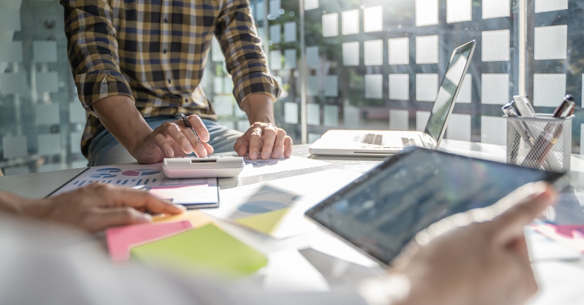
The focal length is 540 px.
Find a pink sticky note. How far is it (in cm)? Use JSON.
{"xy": [139, 236], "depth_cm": 53.7}
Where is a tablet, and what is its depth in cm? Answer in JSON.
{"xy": [416, 198], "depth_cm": 51.9}
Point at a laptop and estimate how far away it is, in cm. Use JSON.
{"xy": [404, 137], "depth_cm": 111.4}
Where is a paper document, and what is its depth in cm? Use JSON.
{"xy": [148, 183], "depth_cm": 77.3}
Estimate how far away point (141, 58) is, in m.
1.292
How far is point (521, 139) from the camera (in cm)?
79.5
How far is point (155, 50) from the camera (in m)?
1.317
